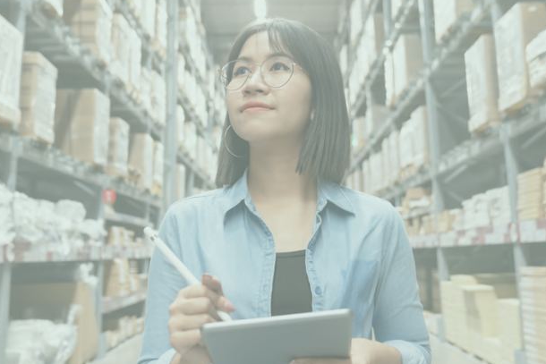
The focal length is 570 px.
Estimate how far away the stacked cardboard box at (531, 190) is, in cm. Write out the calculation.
Opposite edges: (529, 169), (530, 219)
True span ≈ 32.4 cm
Span in the image = √((530 - 529)² + (219 - 169)²) = 50 px
Depth = focal length × true span / span in the image = 570 × 32.4 / 50 = 369.4 cm
